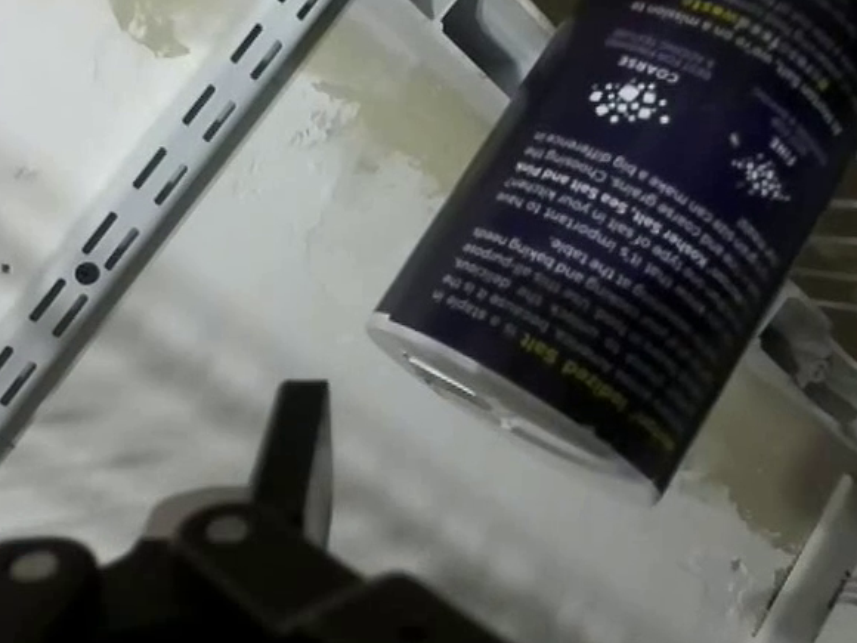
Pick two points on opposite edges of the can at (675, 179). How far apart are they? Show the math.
Physical span ≈ 7.7 cm
Edges: (520, 87), (797, 252)
Span in pixels = √((797 − 520)² + (252 − 87)²) = 322 px
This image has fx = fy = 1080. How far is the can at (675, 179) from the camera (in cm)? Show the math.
Distance = focal length × physical span ÷ span in pixels = 1080 × 7.7 ÷ 322 = 25.8 cm
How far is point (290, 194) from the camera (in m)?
0.47
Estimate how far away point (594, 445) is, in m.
0.24
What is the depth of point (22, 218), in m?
0.42
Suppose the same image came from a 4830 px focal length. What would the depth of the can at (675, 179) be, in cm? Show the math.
Distance = focal length × physical span ÷ span in pixels = 4830 × 7.7 ÷ 322 = 115.5 cm
